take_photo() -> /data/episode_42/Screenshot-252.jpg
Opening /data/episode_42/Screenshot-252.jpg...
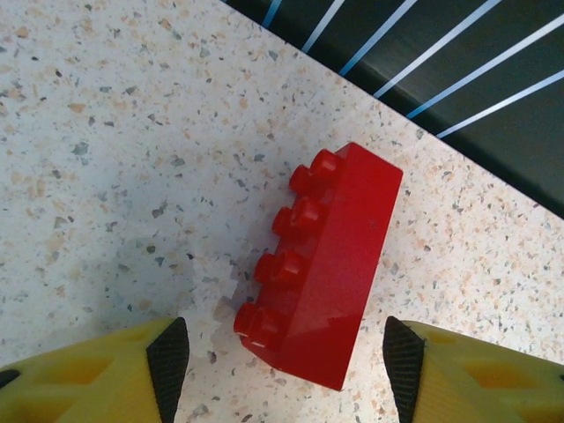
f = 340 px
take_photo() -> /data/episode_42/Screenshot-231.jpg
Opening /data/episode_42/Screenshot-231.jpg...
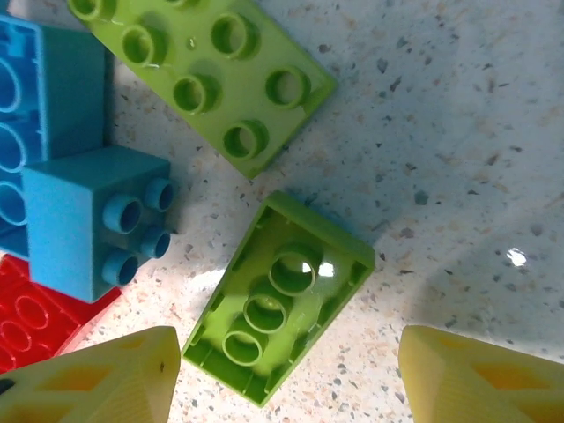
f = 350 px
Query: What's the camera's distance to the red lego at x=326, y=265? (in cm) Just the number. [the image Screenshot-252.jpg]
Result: 9.4
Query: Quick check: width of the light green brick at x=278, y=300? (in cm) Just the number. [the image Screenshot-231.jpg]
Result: 3.1
